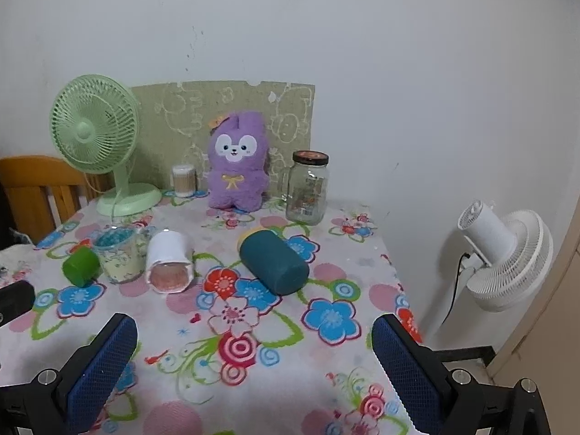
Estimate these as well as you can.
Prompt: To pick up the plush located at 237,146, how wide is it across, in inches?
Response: about 4.9 in

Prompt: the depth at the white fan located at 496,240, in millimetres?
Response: about 480 mm

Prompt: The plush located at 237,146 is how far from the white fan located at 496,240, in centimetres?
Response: about 64.8 cm

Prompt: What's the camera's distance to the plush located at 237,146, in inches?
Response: about 23.1 in

